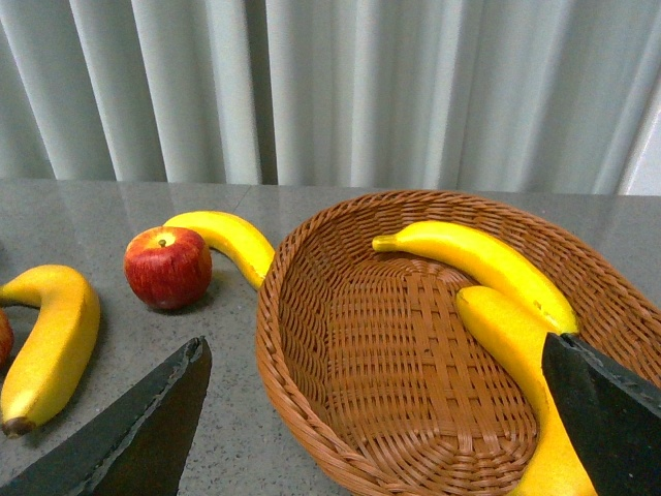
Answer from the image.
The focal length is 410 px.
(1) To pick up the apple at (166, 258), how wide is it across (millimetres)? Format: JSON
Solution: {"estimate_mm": 71}
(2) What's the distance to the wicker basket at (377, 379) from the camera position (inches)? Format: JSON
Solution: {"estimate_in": 11.3}
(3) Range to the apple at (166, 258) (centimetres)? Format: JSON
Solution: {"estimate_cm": 34.3}
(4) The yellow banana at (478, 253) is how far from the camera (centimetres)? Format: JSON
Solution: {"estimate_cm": 36.8}
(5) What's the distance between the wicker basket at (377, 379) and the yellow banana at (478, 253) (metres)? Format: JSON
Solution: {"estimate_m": 0.156}
